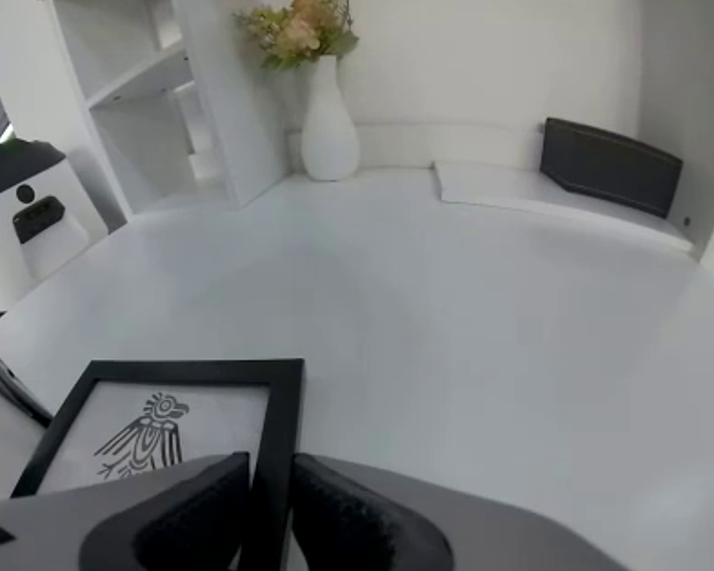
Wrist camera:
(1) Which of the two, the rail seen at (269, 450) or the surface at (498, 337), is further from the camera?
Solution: The surface at (498, 337).
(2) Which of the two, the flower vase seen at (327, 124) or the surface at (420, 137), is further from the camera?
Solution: The surface at (420, 137).
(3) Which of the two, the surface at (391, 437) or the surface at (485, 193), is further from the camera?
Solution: The surface at (485, 193).
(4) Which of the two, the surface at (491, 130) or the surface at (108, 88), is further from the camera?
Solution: The surface at (491, 130).
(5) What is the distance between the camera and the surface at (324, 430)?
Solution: 126 mm.
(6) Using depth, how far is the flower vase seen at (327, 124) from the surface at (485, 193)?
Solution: 259 mm.
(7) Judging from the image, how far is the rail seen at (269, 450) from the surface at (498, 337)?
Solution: 156 mm.
